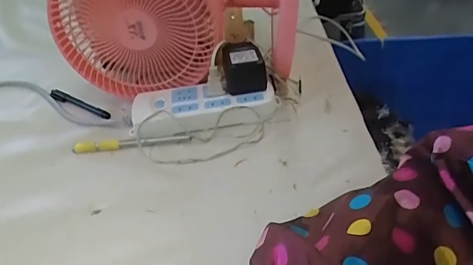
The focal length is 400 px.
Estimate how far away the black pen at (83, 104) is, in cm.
59.7
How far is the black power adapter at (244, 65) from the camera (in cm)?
54.2
